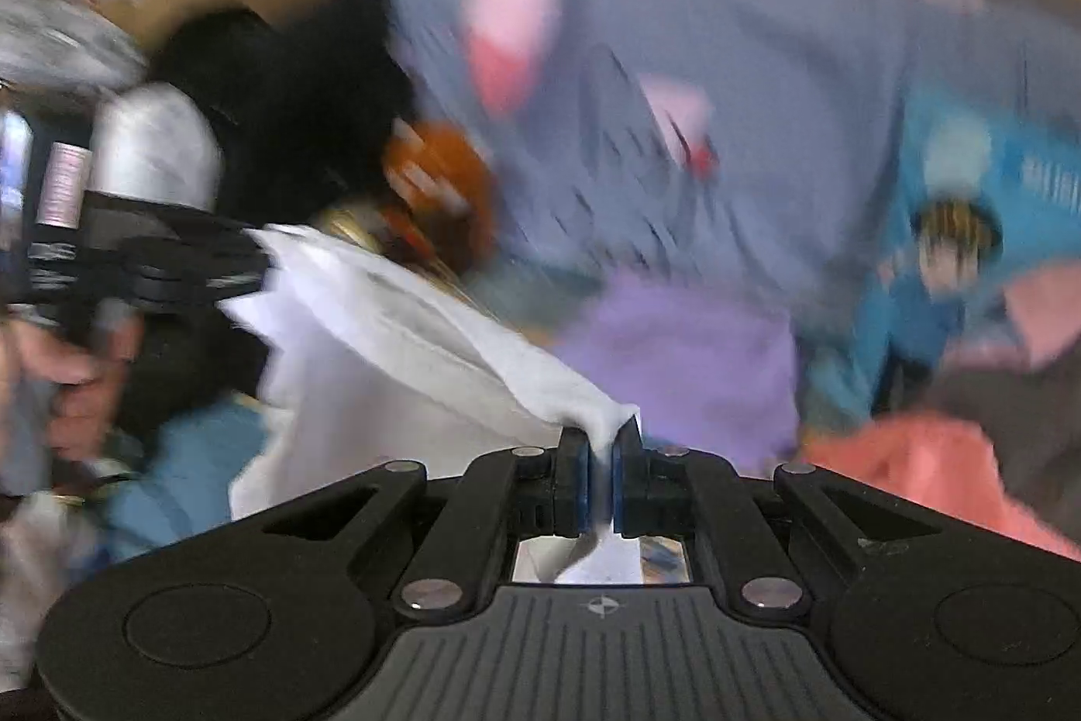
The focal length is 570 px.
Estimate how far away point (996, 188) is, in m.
0.47
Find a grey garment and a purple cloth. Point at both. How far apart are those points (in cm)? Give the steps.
Grey garment: pixel (1078, 420), depth ≈ 35.0 cm
Purple cloth: pixel (708, 364), depth ≈ 60.2 cm
Difference across the image ≈ 28.9 cm
Depth difference = 60.2 - 35.0 = 25.2 cm
Total distance = √(difference across the image² + depth difference²) = √(28.9² + 25.2²) = 38.3 cm
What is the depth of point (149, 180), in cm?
63.3
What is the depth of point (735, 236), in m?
0.73
